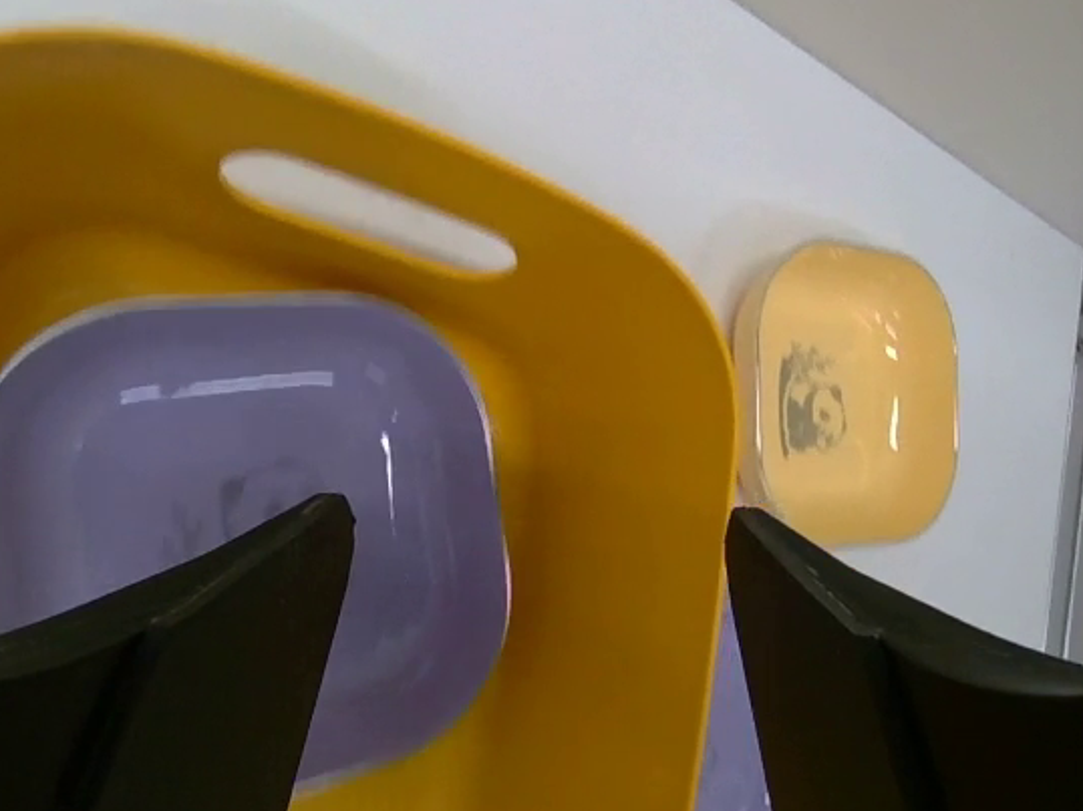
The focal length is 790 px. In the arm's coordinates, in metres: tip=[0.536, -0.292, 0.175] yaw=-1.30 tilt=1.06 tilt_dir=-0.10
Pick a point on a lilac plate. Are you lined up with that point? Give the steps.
Lilac plate: pixel (160, 427)
Where the gripper would land if lowered vertically: (314, 500)
Gap right in the image ≈ -0.051 m
Gap up in the image ≈ 0.021 m
Image right, in the arm's axes = (cos(yaw), sin(yaw)) = (cos(-1.30), sin(-1.30)) = (0.267, -0.964)
Image up, in the arm's axes = (-sin(yaw), cos(yaw)) = (0.964, 0.267)
Move = gap right × image right + gap up × image up = -0.051 × (0.267, -0.964) + 0.021 × (0.964, 0.267) = (0.007, 0.055) m
Goal = tip + move = (0.536, -0.292) + (0.007, 0.055) = (0.543, -0.237) m
Distance to move = √(0.007² + 0.055²) = 0.055 m
Lined up (within 0.02 m)? 0.055 ≥ 0.02, so no
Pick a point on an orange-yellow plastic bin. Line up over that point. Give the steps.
Orange-yellow plastic bin: pixel (75, 145)
Where the gripper would land if lowered vertically: (314, 500)
Gap right in the image ≈ -0.077 m
Gap up in the image ≈ 0.079 m
Image right, in the arm's axes = (cos(yaw), sin(yaw)) = (cos(-1.30), sin(-1.30)) = (0.267, -0.964)
Image up, in the arm's axes = (-sin(yaw), cos(yaw)) = (0.964, 0.267)
Move = gap right × image right + gap up × image up = -0.077 × (0.267, -0.964) + 0.079 × (0.964, 0.267) = (0.056, 0.095) m
Goal = tip + move = (0.536, -0.292) + (0.056, 0.095) = (0.592, -0.197) m
Distance to move = √(0.056² + 0.095²) = 0.110 m
Lined up before the move (within 0.02 m)? 0.110 ≥ 0.02, so no
